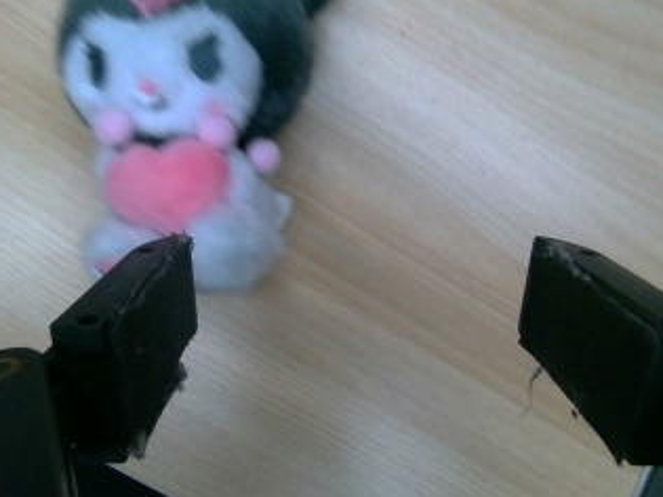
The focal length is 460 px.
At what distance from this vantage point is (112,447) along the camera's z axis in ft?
0.23

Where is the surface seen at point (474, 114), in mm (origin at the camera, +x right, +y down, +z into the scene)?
(54, -50, 173)

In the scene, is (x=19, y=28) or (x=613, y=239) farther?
(x=613, y=239)

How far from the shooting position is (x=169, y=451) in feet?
0.54

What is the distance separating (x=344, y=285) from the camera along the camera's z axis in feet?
0.55

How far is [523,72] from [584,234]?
0.07 meters

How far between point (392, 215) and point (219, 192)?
0.07m

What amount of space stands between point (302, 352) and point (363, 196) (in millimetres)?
61

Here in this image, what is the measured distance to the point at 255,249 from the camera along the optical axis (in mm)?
116

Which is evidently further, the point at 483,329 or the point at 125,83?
the point at 483,329

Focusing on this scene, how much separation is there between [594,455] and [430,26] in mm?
177

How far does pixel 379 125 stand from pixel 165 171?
0.09 meters

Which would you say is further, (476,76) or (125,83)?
(476,76)

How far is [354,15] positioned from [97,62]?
93mm

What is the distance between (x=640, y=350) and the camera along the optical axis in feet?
0.22

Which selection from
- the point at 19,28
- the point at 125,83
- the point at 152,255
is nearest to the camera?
the point at 152,255

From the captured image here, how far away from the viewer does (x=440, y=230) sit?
172mm

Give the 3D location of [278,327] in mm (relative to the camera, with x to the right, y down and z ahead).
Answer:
(-19, 29, 167)

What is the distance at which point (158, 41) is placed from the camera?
0.374 ft

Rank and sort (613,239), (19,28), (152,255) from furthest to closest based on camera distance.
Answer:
(613,239), (19,28), (152,255)

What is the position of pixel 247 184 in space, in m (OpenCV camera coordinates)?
(-0.023, -0.018, 0.125)

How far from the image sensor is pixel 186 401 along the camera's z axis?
0.16 meters

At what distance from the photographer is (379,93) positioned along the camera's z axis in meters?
0.17
